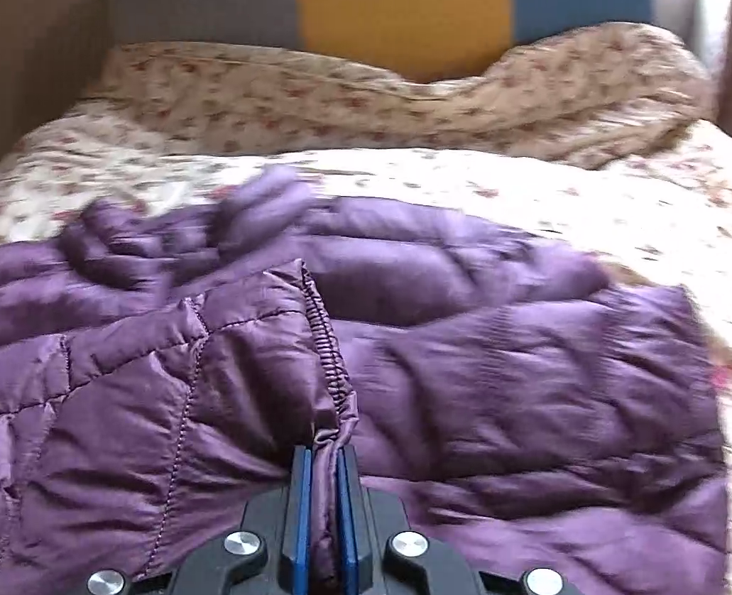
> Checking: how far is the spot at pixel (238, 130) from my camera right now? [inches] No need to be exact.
27 in
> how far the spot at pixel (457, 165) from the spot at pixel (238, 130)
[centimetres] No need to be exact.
41 cm
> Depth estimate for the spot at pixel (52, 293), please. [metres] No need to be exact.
0.19 m
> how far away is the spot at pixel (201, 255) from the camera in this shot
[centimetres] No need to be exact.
23 cm
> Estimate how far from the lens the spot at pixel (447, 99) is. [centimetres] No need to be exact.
63 cm
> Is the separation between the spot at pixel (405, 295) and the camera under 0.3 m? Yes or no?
yes
